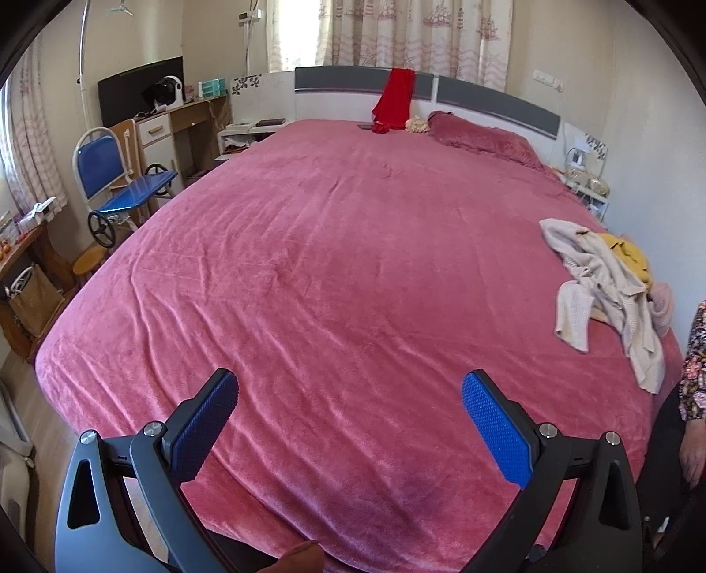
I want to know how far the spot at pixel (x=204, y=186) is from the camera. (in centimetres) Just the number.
72.2

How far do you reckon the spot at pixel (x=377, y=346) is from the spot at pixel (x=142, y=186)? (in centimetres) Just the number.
127.8

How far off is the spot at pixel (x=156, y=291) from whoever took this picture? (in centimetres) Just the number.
40.5

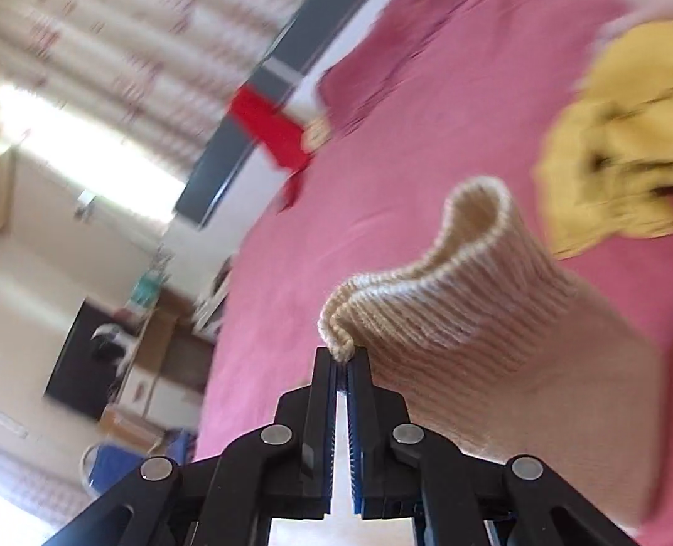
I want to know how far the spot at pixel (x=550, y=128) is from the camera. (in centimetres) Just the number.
43.7

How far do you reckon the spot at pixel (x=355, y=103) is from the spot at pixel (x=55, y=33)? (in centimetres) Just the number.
149.2

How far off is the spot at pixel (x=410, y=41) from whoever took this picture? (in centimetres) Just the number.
104.2

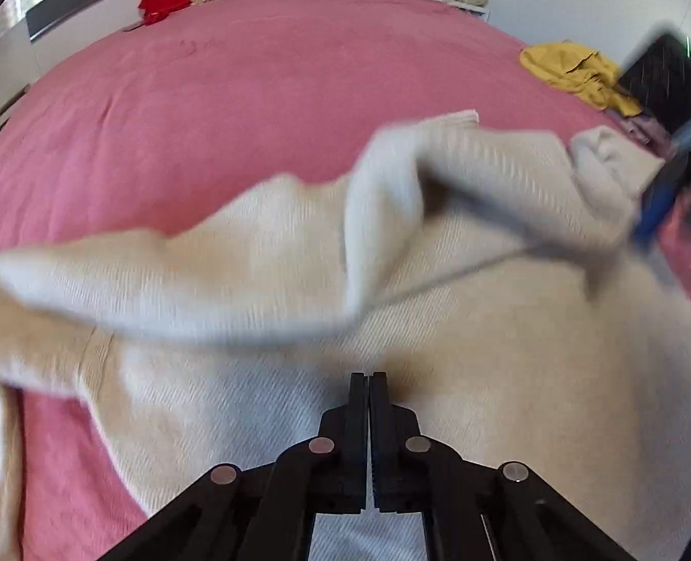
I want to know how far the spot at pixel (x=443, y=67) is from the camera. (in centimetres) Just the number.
27.6

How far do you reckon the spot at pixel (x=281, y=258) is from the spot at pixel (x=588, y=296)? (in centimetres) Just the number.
16.7

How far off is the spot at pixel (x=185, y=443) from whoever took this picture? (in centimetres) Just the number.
9.8

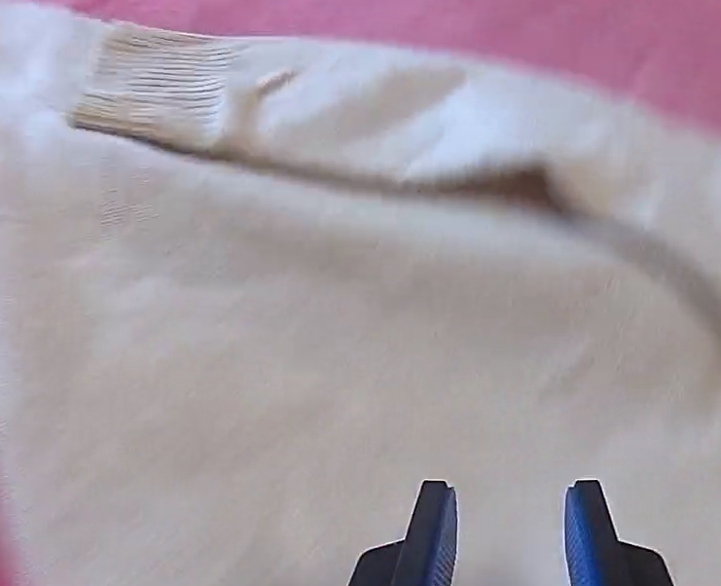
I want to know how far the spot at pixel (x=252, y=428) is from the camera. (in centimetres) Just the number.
22.4

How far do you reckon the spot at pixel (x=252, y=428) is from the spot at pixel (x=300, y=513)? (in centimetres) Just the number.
3.7

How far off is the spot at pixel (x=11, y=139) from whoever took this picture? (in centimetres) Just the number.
28.6

